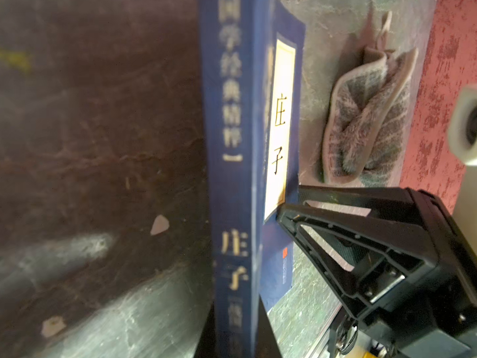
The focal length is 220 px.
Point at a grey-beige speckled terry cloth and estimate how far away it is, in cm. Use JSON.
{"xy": [362, 139], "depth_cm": 21.5}
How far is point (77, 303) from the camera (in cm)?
8.5
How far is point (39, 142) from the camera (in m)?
0.07
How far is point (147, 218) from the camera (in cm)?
9.7
